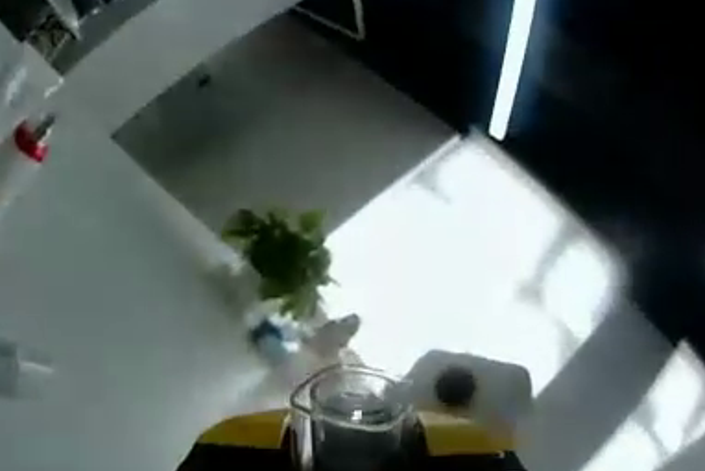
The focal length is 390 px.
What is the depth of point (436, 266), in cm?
248.5
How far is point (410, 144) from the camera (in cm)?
285.9
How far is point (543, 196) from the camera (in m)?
2.604
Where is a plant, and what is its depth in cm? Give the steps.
Pixel: (285, 248)
Edges: (277, 209), (277, 300)
Size in pixels = 300 - 209 = 91 px
Actual size: about 29.0 cm
Distance = focal length * actual size / size in pixels = 390 * 29.0 / 91 = 124.3 cm
